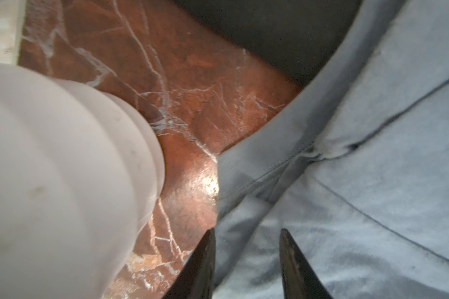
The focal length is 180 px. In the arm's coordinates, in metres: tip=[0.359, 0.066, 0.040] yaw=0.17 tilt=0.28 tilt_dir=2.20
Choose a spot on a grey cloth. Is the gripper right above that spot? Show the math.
Grey cloth: pixel (387, 197)
Where the gripper would land: (248, 221)
Error right in the picture ≈ 0.070 m
Error up in the picture ≈ 0.023 m
Picture right, in the arm's axes = (cos(yaw), sin(yaw)) = (cos(0.17), sin(0.17)) = (0.986, 0.169)
Picture up, in the arm's axes = (-sin(yaw), cos(yaw)) = (-0.169, 0.986)
Move = error right * picture right + error up * picture up = 0.070 * (0.986, 0.169) + 0.023 * (-0.169, 0.986) = (0.065, 0.035) m
New position = tip + move = (0.359, 0.066) + (0.065, 0.035) = (0.424, 0.101) m
Distance to move = sqrt(0.065^2 + 0.035^2) = 0.074 m
Lined up (within 0.02 m)? 0.074 >= 0.02, so no
